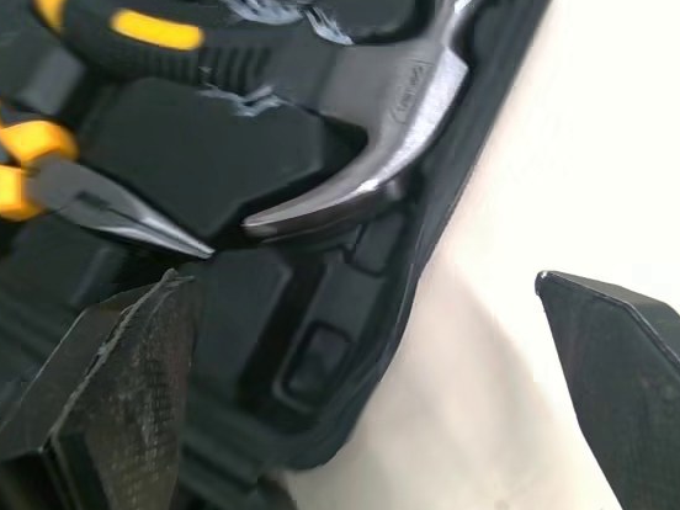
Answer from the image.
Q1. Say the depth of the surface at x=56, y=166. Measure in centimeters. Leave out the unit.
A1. 15.4

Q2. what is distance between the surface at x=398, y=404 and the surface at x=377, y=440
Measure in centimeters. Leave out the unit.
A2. 1.2

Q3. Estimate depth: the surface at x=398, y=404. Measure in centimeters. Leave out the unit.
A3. 14.5

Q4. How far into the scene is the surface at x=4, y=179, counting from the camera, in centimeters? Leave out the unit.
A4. 15.5

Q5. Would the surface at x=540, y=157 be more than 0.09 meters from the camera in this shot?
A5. Yes.

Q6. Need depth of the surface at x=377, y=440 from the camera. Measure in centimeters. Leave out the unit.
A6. 14.3

